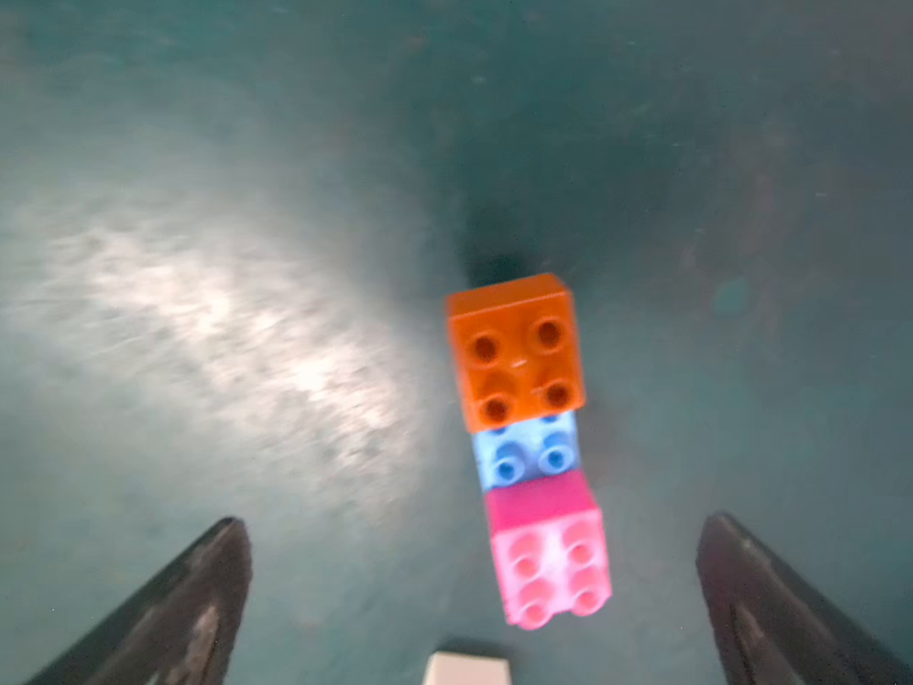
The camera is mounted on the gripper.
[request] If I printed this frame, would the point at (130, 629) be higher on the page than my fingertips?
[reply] No.
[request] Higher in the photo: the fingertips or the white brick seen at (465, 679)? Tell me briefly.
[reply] In the photo, the fingertips appear higher than the white brick seen at (465, 679).
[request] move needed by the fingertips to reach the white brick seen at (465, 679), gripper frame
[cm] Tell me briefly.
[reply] Approximately 0.2 centimetres right, 13.2 centimetres down and 4.1 centimetres forward.
